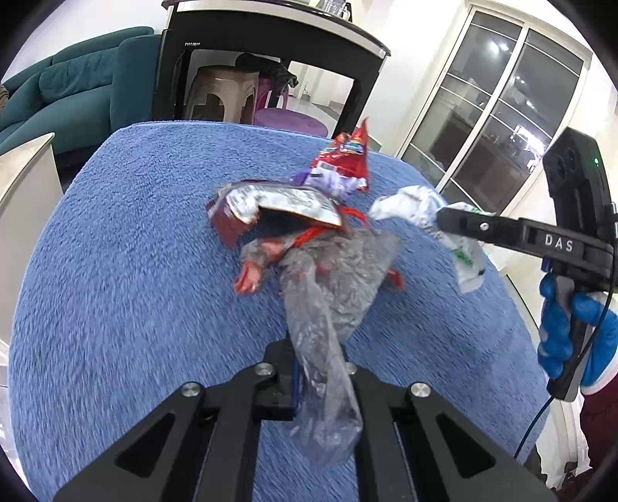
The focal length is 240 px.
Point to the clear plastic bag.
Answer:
(332, 278)

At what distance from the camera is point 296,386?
0.077 meters

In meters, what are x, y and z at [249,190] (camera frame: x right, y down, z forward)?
(-0.040, -0.049, 0.159)

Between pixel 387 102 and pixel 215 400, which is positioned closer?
pixel 215 400

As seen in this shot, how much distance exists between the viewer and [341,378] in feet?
0.249

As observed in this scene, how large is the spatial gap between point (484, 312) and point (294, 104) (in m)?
3.020

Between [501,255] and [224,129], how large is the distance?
1.663 metres

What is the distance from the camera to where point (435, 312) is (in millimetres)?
196

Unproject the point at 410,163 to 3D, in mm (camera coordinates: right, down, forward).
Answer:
(967, -890, 1893)

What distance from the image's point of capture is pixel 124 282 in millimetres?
122

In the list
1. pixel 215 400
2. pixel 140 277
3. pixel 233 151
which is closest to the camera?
pixel 215 400

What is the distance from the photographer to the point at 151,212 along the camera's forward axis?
165 millimetres

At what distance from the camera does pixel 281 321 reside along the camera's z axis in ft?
0.477

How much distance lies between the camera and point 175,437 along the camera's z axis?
0.143 ft

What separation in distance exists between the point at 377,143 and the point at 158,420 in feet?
7.726

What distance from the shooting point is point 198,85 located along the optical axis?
75.6 centimetres

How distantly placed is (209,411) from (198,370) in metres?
0.055

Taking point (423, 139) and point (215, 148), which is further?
point (423, 139)
